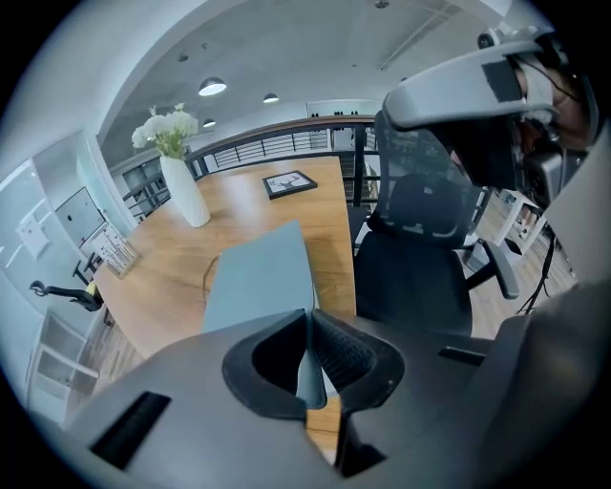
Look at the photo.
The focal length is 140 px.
| the point at x=252, y=150 depth (from camera) (inches) | 215.9 |
| the point at x=358, y=260 depth (from camera) (inches) | 23.6 |
| the point at x=324, y=249 depth (from camera) (inches) | 9.4 |
